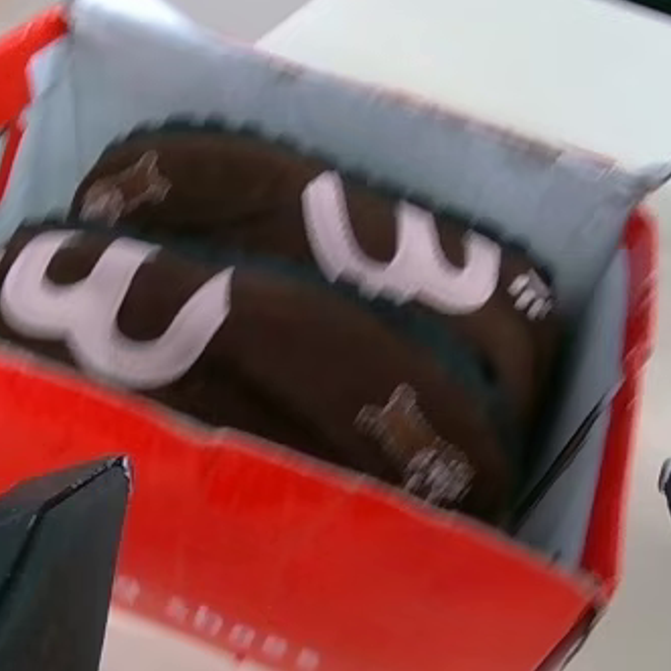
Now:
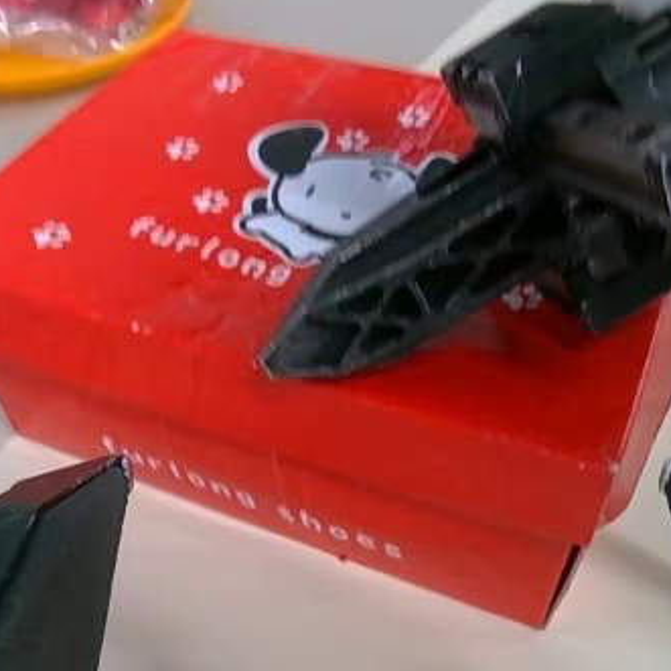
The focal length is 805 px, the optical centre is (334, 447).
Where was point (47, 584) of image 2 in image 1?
on the gripper
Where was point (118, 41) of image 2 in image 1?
out of view
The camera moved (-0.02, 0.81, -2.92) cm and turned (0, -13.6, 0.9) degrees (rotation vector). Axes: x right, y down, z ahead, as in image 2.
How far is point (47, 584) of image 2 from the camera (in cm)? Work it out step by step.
In image 1: it moves with the camera, so can't triangulate
Estimated depth ≈ 7.4 cm
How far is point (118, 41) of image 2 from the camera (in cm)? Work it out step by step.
In image 1: out of view, so can't triangulate
Estimated depth ≈ 44.2 cm
